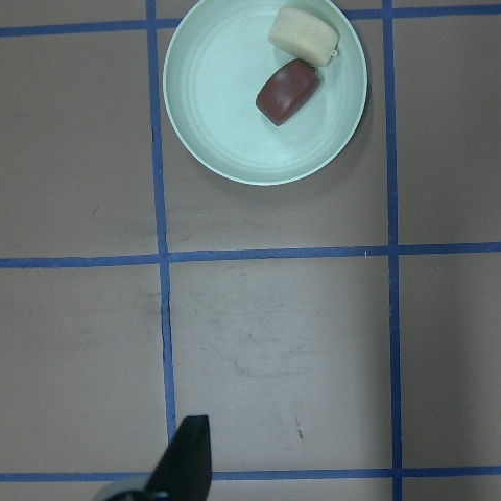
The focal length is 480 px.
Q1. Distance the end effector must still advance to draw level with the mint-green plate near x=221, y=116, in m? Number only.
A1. 0.353

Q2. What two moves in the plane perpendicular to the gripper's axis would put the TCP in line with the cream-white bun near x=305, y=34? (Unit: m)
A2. 0.024 left, then 0.234 up

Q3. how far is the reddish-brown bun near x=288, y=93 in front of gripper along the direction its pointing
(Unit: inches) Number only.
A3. 12.5

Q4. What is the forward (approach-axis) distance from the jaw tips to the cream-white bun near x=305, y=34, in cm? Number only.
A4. 33.0

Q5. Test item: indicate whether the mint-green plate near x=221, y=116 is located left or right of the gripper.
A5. left

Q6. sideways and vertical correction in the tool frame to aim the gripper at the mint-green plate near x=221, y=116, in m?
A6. 0.110 left, then 0.161 up

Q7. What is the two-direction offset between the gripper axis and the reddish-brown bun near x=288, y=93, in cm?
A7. 3.9 left, then 17.6 up

